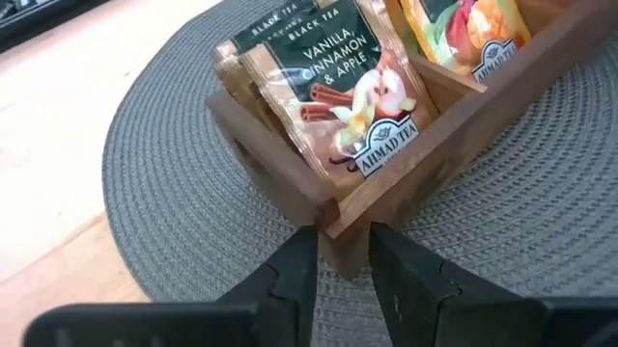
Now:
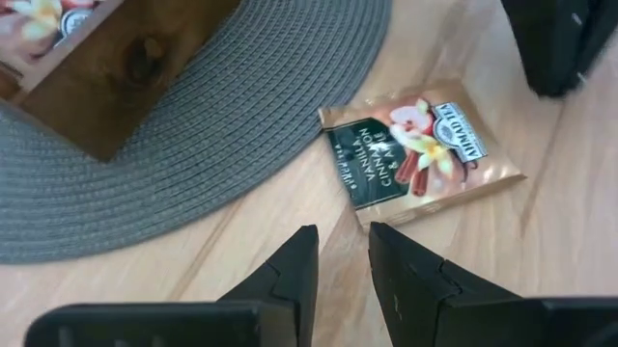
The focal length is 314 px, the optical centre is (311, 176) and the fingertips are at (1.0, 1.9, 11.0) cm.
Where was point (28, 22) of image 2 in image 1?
[342, 129]
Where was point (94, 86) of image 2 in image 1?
[388, 210]
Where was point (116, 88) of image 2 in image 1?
[400, 210]
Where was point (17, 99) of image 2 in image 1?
[335, 232]
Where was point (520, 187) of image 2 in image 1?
out of view
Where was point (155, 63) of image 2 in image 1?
[438, 182]
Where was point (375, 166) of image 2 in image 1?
out of view
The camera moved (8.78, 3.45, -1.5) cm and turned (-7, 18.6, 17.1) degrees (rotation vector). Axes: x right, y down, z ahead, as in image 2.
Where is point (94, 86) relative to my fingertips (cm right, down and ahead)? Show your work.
Same point in image 1: (388, 210)
Lens distortion: small
Without the rotation = (388, 210) rotated by (7, -18.6, -17.1) degrees = (287, 163)
Shift in x = 287 − 94 = 193 px
Pixels from centre = 287 − 311 = -24 px
Depth = (focal length × move right − pixels from centre × move ahead) ÷ shift = (314 × 8.78 − (-24) × (-1.5)) ÷ 193 = (2756.92 − 36) ÷ 193 = 2720.92 ÷ 193 = 14.1 cm
Right of the camera ≈ -9.9 cm
Down from the camera ≈ -4.1 cm
From the fingertips = (right, down, depth) − fingertips = (-9.9, -4.1, 14.1) − (1.0, 1.9, 11.0) = (-10.9, -6.0, 3.1) cm
Between the fingers? no
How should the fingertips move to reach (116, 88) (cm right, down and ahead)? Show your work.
Same point in image 1: (400, 210)
Lens distortion: small
Without the rotation = (400, 210) rotated by (7, -18.6, -17.1) degrees = (297, 159)
Shift in x = 297 − 116 = 181 px
Pixels from centre = 297 − 311 = -14 px
Depth = (focal length × move right − pixels from centre × move ahead) ÷ shift = (314 × 8.78 − (-14) × (-1.5)) ÷ 181 = (2756.92 − 21) ÷ 181 = 2735.92 ÷ 181 = 15.1 cm
Right of the camera = (x − centre x) × depth ÷ focal length = (116 − 311) × 15.1 ÷ 314 = -9.4 cm
Down from the camera = (y − centre y) × depth ÷ focal length = (88 − 176) × 15.1 ÷ 314 = -4.2 cm
From the fingertips = (right, down, depth) − fingertips = (-9.4, -4.2, 15.1) − (1.0, 1.9, 11.0) = (-10.4, -6.1, 4.1) cm
Between the fingers? no
